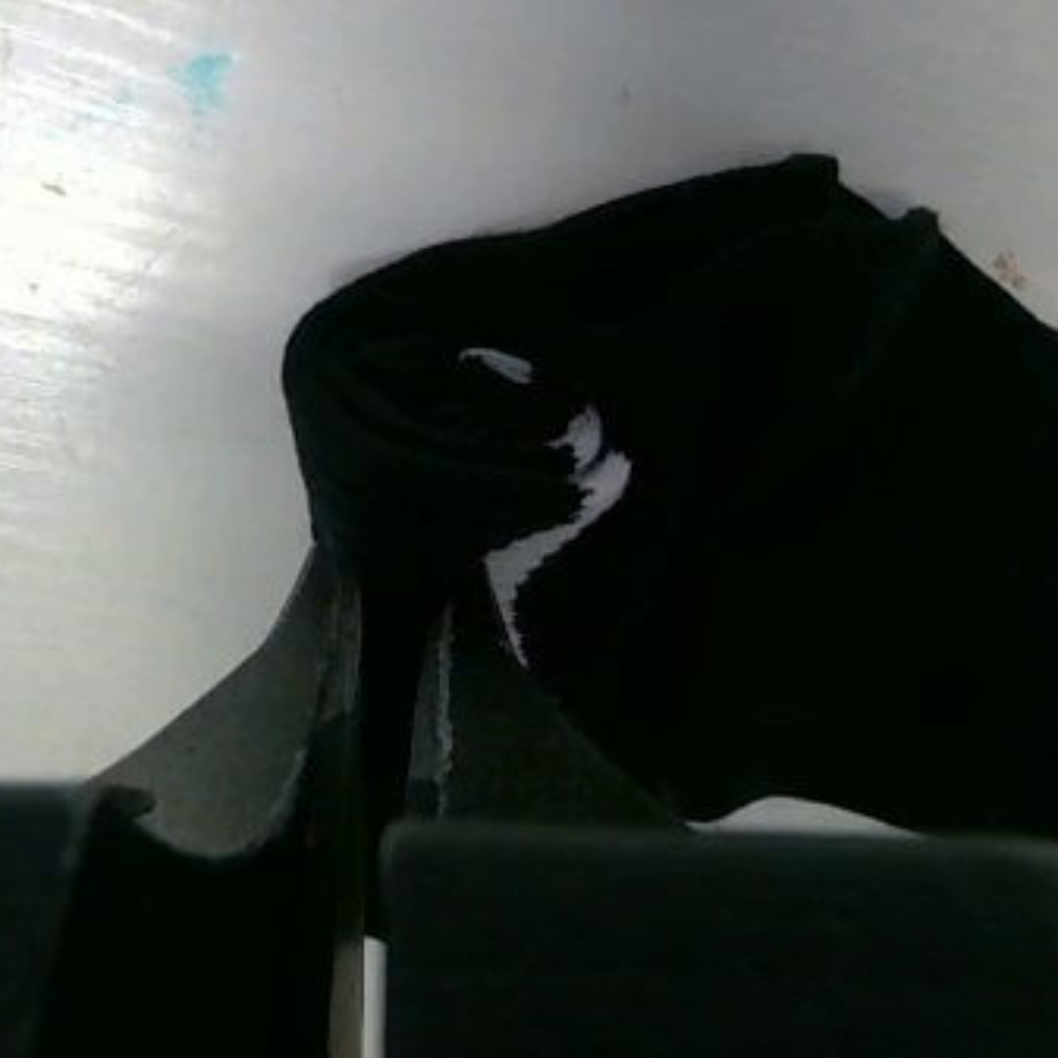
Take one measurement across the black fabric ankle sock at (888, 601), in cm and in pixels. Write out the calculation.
Actual span ≈ 7.6 cm
Edge pixels: (791, 792), (1033, 320)
Span in the image = √((1033 - 791)² + (792 - 320)²) = 530 px
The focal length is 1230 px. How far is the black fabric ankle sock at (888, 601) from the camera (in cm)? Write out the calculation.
Distance from the camera = focal length × actual span / span in the image = 1230 × 7.6 / 530 = 17.6 cm
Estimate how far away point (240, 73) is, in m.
0.140
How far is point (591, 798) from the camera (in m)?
0.078
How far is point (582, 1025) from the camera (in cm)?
3.0
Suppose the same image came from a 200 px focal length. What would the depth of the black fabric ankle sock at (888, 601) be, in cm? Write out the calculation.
Distance from the camera = focal length × actual span / span in the image = 200 × 7.6 / 530 = 2.9 cm
